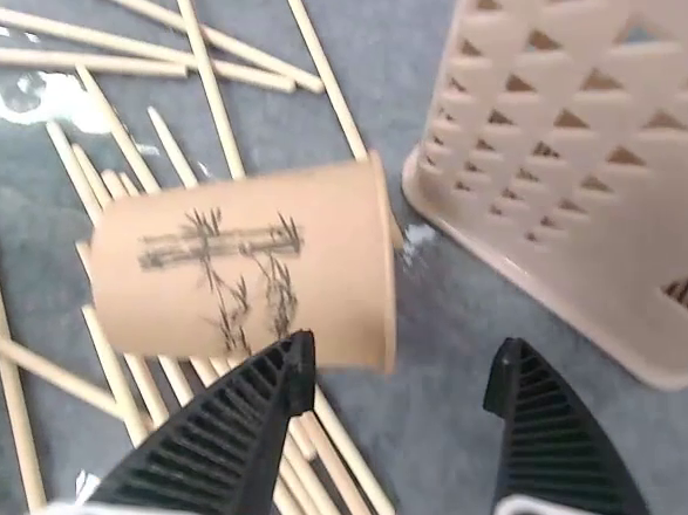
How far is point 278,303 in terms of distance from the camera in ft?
0.495

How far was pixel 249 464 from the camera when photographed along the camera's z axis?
8.9cm

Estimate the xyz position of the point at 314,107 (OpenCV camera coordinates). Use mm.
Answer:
(-13, -69, 245)

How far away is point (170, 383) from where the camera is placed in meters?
0.208

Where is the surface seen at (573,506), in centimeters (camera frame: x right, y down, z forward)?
(3.5, 3.8, 7.9)

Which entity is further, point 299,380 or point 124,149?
point 124,149

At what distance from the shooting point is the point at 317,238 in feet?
0.493

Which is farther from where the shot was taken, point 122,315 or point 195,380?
point 195,380

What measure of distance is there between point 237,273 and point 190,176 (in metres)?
0.099

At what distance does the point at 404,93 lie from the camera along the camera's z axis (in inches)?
9.75

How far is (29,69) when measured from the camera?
0.253m

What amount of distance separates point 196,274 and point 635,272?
132mm

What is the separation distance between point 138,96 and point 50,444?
0.152 metres

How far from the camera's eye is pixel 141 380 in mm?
207

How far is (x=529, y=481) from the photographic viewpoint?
0.274ft

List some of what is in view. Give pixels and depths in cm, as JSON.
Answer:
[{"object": "basket", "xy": [581, 157], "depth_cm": 13.5}]

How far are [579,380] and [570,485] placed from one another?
14.0cm
